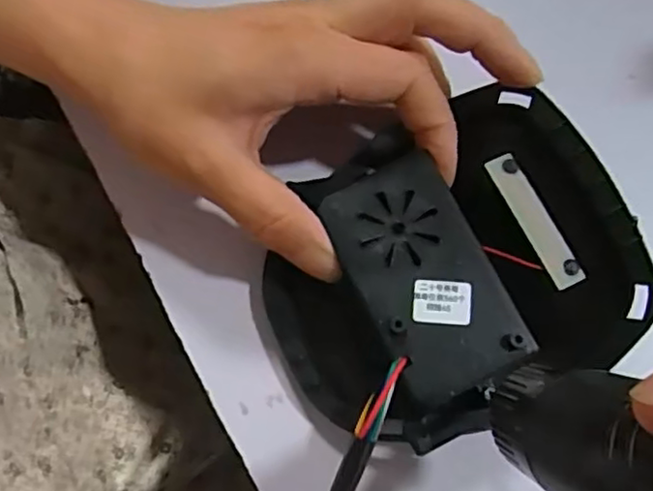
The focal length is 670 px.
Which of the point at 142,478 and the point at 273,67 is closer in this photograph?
the point at 273,67

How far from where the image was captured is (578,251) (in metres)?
0.23

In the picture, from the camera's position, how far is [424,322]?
0.23m

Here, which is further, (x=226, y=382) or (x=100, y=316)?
(x=100, y=316)

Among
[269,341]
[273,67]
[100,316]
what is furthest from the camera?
[100,316]

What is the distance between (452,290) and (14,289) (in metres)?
0.19

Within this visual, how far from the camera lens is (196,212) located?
0.28 metres

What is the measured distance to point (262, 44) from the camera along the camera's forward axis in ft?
0.76

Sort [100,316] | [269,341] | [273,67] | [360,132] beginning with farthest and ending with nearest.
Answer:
[100,316], [360,132], [269,341], [273,67]

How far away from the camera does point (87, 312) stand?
0.33m

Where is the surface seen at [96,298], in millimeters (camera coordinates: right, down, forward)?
(-117, 27, 343)

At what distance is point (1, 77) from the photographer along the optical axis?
0.60 metres

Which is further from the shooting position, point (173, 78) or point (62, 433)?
point (62, 433)

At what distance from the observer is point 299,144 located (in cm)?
29.2

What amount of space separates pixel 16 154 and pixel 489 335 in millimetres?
279

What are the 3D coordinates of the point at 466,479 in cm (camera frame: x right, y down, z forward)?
(5.4, 9.0, 25.1)

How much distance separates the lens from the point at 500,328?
231 mm

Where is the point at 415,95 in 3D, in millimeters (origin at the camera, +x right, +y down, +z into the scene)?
(32, -54, 240)

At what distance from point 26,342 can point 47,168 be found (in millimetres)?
141

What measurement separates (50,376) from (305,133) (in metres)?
0.15

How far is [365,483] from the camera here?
0.25 meters

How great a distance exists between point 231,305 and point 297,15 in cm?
11.5

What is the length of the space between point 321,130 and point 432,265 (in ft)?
0.30
